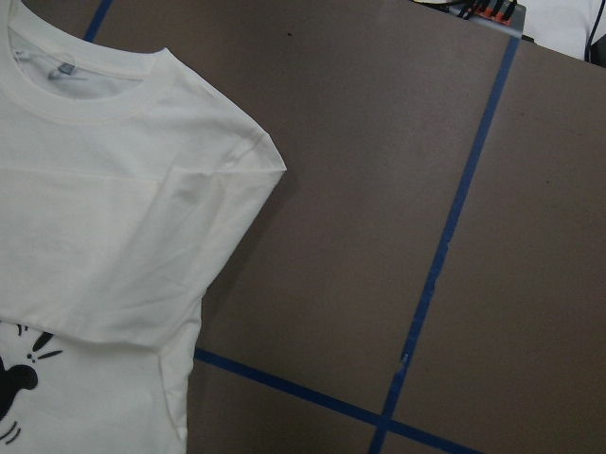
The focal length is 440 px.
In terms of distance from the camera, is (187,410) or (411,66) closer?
(187,410)

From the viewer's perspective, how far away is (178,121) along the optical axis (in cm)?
42.4

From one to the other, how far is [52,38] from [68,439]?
37.8 cm

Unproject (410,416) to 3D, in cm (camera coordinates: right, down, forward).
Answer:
(9.5, 17.1, 39.0)

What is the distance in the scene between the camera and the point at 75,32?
1.428 ft

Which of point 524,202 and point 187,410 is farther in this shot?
point 524,202

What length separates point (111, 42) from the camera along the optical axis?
17.12 inches

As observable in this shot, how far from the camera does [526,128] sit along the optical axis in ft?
1.417

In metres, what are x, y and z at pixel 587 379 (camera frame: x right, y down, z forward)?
(0.259, 0.141, 0.398)

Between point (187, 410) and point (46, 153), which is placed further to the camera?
point (46, 153)

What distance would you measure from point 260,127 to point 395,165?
0.445 ft

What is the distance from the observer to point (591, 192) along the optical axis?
1.390ft

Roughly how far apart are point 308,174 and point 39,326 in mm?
279

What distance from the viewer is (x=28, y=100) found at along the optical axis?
423mm

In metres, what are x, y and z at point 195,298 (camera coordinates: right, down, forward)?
(-0.099, 0.066, 0.398)

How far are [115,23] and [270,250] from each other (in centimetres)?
27.7

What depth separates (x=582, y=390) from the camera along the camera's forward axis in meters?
0.397

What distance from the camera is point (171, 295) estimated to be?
0.399m

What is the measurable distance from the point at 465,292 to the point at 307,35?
295mm

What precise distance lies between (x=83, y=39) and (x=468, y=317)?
0.460 metres

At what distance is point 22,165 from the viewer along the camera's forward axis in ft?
1.356
